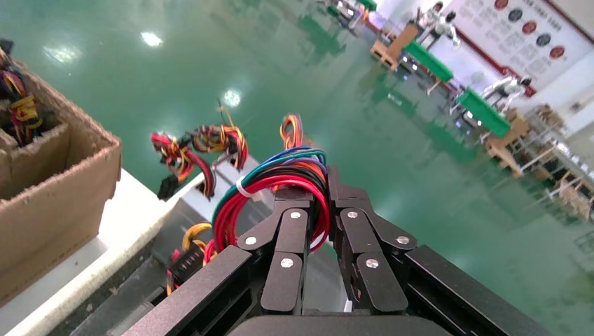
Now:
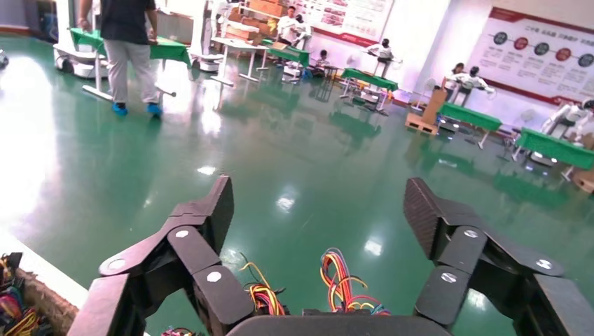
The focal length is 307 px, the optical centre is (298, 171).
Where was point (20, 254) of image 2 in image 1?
[10, 43]
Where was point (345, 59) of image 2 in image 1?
out of view
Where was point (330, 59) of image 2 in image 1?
out of view
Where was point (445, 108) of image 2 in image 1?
[411, 47]
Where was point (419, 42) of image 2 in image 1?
out of view
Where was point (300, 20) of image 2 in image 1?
out of view
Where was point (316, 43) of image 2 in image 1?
out of view
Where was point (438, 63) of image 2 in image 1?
out of view
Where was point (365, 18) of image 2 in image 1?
out of view
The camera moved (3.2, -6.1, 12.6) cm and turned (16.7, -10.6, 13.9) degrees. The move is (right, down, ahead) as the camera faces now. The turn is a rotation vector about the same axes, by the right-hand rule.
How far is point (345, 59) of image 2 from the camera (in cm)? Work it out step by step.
Match in image 1: out of view, so can't triangulate
Estimated depth ≈ 545.7 cm
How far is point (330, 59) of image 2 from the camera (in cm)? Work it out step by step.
Match in image 1: out of view, so can't triangulate
Estimated depth ≈ 553.0 cm
